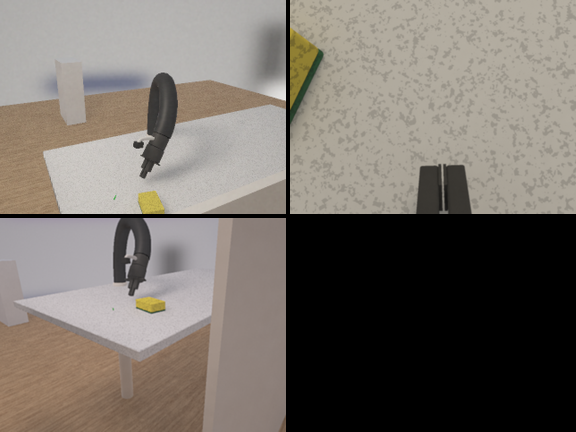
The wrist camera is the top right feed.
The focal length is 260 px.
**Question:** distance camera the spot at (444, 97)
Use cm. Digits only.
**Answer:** 16.6

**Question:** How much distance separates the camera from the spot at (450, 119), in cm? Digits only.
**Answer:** 16.3

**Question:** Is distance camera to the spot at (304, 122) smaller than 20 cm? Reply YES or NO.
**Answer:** YES

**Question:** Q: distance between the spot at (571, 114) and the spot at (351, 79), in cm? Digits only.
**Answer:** 14.0

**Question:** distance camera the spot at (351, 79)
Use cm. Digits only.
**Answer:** 17.4

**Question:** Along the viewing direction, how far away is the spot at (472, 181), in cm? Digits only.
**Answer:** 15.6

